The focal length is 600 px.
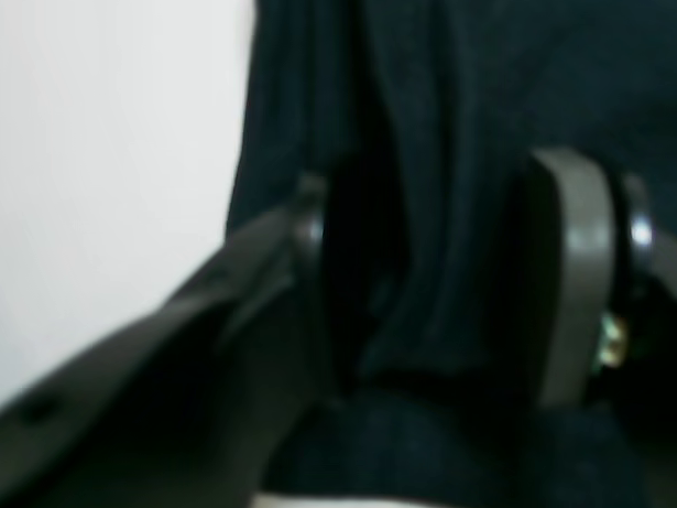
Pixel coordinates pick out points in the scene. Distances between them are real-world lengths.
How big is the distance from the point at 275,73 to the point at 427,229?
0.156 feet

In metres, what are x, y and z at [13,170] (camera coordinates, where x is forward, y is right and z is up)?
(0.160, -0.076, 0.021)

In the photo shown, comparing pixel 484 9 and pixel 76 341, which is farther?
pixel 76 341

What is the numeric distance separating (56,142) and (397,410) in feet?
0.335

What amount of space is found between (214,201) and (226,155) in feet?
0.037

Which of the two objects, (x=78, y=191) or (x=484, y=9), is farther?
(x=78, y=191)

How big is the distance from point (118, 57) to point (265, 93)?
40mm

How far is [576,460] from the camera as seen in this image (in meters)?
0.129

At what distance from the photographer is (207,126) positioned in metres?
0.146

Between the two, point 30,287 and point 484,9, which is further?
point 30,287

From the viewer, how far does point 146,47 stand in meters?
0.146

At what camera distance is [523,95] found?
0.116 meters

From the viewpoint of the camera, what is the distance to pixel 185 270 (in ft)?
0.510

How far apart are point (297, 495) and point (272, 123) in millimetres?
86

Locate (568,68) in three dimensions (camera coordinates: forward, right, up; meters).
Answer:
(0.114, 0.046, 0.038)

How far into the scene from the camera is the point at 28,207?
0.530ft

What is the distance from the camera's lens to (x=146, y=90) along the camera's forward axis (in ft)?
0.486

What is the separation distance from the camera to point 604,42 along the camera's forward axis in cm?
11.0

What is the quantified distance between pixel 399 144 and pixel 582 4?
46mm

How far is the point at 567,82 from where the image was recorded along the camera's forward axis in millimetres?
114

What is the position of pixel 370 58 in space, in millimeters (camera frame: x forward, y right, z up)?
(118, 7, 39)
